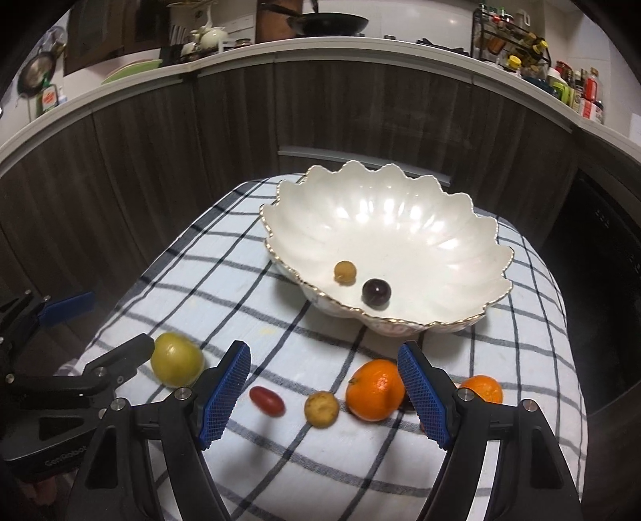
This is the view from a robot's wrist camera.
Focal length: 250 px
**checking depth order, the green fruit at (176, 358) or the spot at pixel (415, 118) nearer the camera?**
The green fruit at (176, 358).

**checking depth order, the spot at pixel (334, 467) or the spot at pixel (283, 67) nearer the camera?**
The spot at pixel (334, 467).

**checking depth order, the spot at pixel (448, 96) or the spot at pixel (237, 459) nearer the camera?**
The spot at pixel (237, 459).

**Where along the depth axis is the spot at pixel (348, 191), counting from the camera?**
About 13.4 inches.

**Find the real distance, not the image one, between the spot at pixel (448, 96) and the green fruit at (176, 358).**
About 30.1 inches.

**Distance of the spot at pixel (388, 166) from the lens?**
About 13.3 inches.

